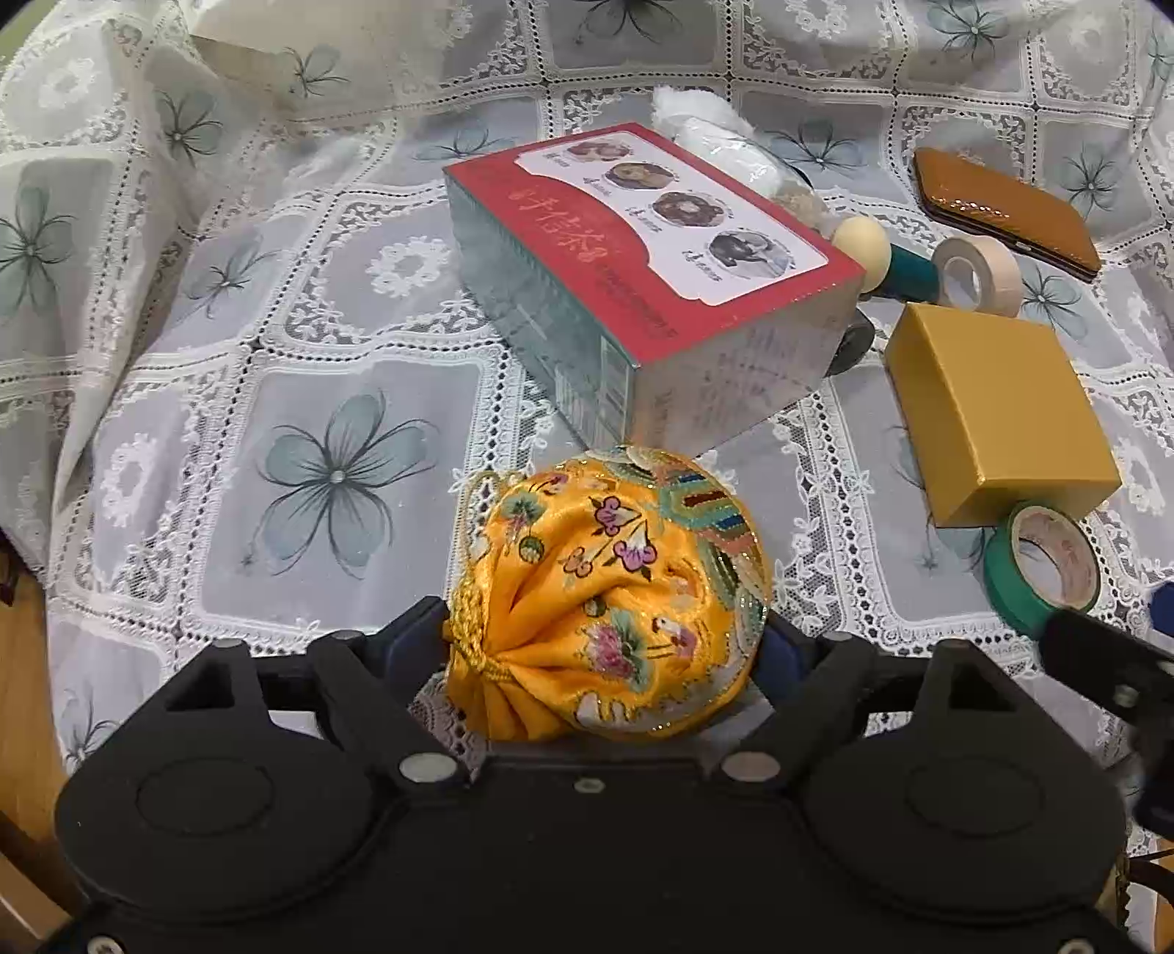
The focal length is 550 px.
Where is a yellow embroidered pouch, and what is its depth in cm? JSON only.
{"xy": [609, 587], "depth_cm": 10.9}
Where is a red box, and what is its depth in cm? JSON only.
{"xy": [646, 249], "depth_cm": 15.5}
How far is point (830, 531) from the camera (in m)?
0.17
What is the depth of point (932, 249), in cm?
25.7
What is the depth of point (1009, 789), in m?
0.04
